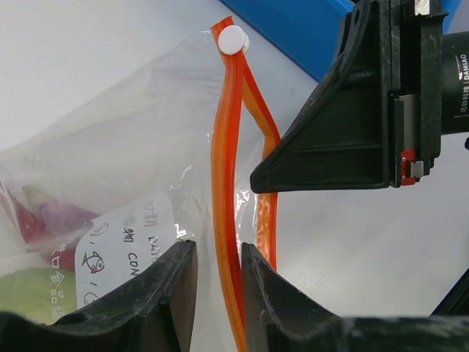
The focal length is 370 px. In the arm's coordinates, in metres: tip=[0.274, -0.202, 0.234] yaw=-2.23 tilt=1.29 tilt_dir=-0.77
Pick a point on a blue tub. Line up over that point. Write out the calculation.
Blue tub: pixel (297, 23)
Where the gripper would land: (139, 310)
Error right in the picture: about 0.155 m
Error up in the picture: about 0.359 m
Picture right, in the arm's axes = (cos(yaw), sin(yaw)) = (cos(-2.23), sin(-2.23)) = (-0.612, -0.790)
Picture up, in the arm's axes = (-sin(yaw), cos(yaw)) = (0.790, -0.612)
Move = error right * picture right + error up * picture up = 0.155 * (-0.612, -0.790) + 0.359 * (0.790, -0.612) = (0.189, -0.342) m
Target = tip + move = (0.274, -0.202) + (0.189, -0.342) = (0.463, -0.544) m
Length of the move = sqrt(0.189^2 + (-0.342)^2) = 0.391 m
Lined up already (within 0.02 m)? 0.391 >= 0.02, so no
